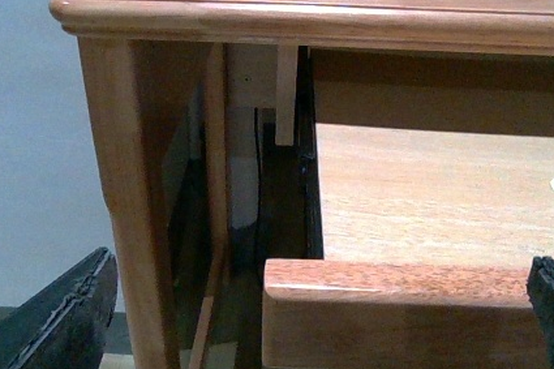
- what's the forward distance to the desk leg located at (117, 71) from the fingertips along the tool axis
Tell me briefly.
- About 24.5 cm, forward only.
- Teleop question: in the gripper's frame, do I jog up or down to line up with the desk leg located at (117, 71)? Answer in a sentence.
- Go down.
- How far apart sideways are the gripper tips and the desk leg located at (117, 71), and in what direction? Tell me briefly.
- Around 11.1 cm left.
